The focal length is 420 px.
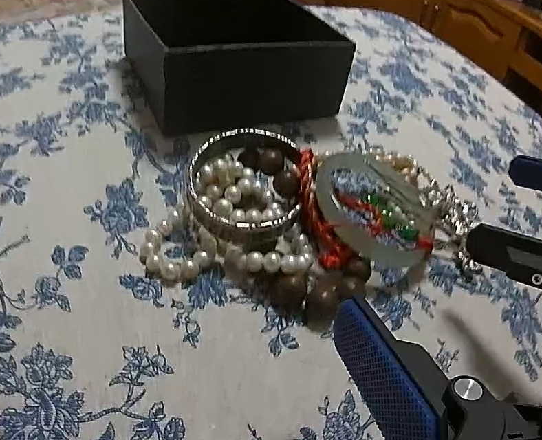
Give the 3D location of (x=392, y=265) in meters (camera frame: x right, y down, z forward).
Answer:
(0.056, 0.021, 0.188)

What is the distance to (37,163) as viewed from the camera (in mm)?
208

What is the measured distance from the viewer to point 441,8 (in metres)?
1.359

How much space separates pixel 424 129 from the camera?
12.22 inches

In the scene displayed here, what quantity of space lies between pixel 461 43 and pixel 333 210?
1.467m

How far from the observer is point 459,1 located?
1285 mm

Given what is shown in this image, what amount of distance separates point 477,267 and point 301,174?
4.59 inches

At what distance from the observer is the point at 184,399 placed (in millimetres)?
141

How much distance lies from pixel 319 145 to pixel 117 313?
166 millimetres

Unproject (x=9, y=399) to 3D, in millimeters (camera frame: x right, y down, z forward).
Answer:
(-89, 68, 122)

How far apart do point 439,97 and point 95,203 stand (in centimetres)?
31.1

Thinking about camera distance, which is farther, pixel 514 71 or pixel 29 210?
pixel 514 71

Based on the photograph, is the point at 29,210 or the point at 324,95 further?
the point at 324,95

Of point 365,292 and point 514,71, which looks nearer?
point 365,292

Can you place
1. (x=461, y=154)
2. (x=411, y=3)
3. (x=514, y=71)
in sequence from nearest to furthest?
(x=461, y=154), (x=514, y=71), (x=411, y=3)

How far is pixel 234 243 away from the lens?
183 mm

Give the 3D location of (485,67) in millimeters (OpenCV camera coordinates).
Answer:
(786, -493, 1283)

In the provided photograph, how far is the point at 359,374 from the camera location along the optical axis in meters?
0.104

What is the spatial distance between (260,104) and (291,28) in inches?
3.95

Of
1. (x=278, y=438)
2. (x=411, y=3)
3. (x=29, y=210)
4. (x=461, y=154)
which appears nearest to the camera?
(x=278, y=438)

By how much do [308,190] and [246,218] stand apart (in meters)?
0.030

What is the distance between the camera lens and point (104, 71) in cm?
28.9

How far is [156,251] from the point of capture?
0.182 metres
